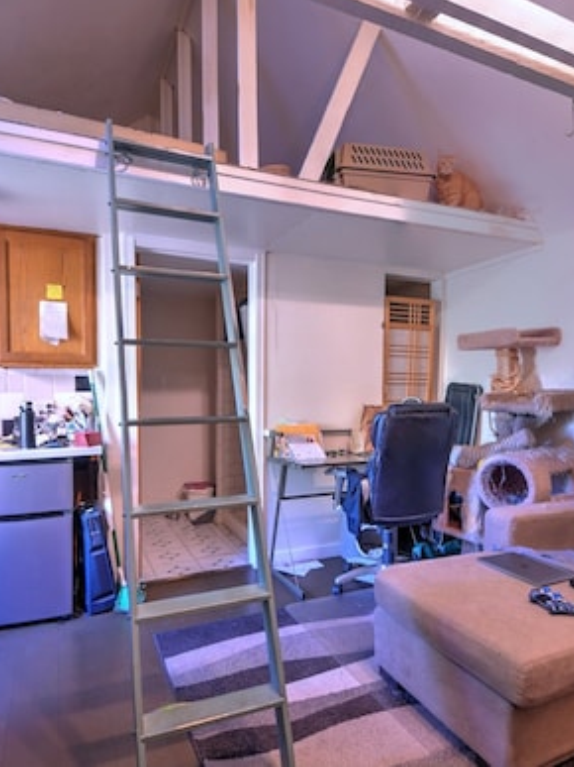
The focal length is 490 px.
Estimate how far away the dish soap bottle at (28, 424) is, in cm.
257.6
